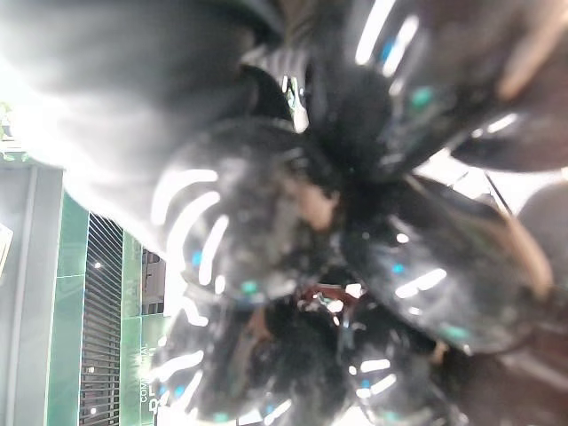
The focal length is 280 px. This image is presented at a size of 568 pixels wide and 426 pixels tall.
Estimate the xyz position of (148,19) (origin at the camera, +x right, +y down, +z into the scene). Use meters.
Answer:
(-0.017, -0.029, 0.040)

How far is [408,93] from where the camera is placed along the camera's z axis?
0.151 feet

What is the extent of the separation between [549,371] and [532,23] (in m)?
0.062

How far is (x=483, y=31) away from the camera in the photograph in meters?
0.041

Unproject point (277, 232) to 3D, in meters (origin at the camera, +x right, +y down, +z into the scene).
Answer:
(0.001, 0.001, 0.052)

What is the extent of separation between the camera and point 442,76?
1.74 inches

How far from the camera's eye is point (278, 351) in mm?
66

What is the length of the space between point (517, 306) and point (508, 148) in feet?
0.094

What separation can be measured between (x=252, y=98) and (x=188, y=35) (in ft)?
0.050

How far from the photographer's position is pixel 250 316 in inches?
2.54

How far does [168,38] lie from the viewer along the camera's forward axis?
0.042 metres

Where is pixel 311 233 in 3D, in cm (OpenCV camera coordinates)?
(0.8, 0.1, 5.4)

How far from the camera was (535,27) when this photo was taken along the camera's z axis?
0.040m

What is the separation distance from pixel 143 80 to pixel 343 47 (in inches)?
1.29

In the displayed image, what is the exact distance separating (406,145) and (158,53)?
44 mm

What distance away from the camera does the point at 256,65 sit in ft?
0.176

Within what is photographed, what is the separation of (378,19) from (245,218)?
0.124 ft

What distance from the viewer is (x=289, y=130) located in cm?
5.5
